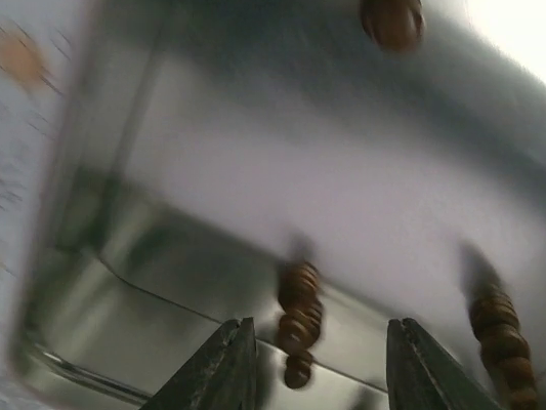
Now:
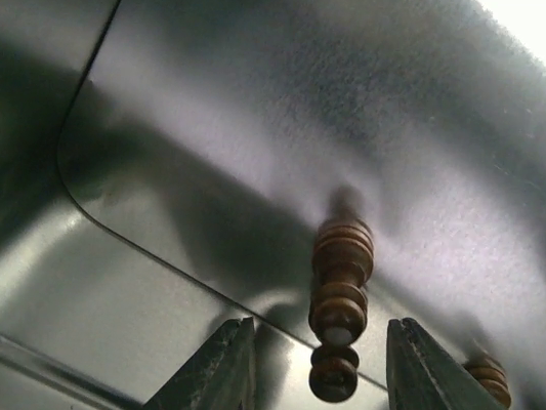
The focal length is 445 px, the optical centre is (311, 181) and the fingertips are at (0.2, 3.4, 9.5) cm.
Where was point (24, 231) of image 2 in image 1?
[90, 302]
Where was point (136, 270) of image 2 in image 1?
[164, 312]
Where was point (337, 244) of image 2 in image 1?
[293, 281]
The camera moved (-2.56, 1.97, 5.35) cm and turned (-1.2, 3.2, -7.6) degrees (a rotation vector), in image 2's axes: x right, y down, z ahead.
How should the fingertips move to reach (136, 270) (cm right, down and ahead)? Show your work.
In image 1: (164, 312)
Lens distortion: too large to triangulate
Estimated depth ≈ 11.9 cm
Right of the camera = (x − centre x) × depth ÷ focal length = (136 − 311) × 11.9 ÷ 445 = -4.7 cm
Down from the camera = (y − centre y) × depth ÷ focal length = (270 − 181) × 11.9 ÷ 445 = 2.4 cm
From the fingertips = (right, down, depth) − fingertips = (-4.7, 2.4, 11.9) − (0.2, 3.4, 9.5) = (-4.9, -1.0, 2.4) cm
Is that point where the fingertips would close? no
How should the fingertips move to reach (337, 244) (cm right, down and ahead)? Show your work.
In image 1: (293, 281)
Lens distortion: small
With the camera's turn undone = (293, 281) rotated by (1.2, -3.2, 7.6) degrees = (256, 267)
Disparity in x = 256 − 337 = -81 px
Pixels from centre = 256 − 311 = -55 px
Depth = (focal length × move right − pixels from centre × move ahead) ÷ disparity = (445 × (-2.56) − (-55) × 5.35) ÷ (-81) = (-1139.2 − (-294.25)) ÷ (-81) = -844.95 ÷ (-81) = 10.4 cm
Right of the camera = (x − centre x) × depth ÷ focal length = (337 − 311) × 10.4 ÷ 445 = 0.6 cm
Down from the camera = (y − centre y) × depth ÷ focal length = (244 − 181) × 10.4 ÷ 445 = 1.5 cm
From the fingertips = (right, down, depth) − fingertips = (0.6, 1.5, 10.4) − (0.2, 3.4, 9.5) = (0.4, -1.9, 0.9) cm
Is that point where the fingertips would close? no
